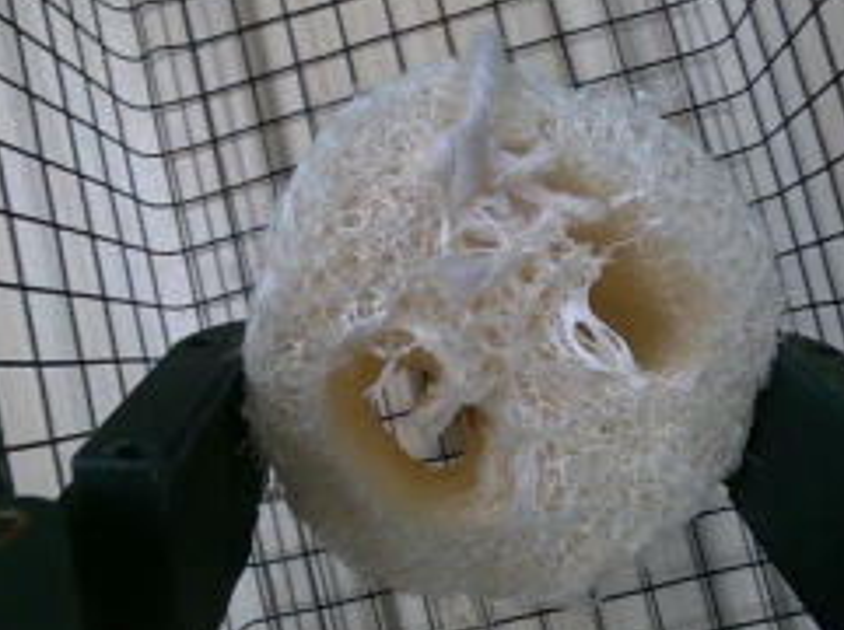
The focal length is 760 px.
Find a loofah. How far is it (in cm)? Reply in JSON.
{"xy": [520, 281], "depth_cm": 7.0}
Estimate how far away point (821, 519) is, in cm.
7.6
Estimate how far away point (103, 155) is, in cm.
19.4
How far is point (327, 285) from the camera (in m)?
0.068
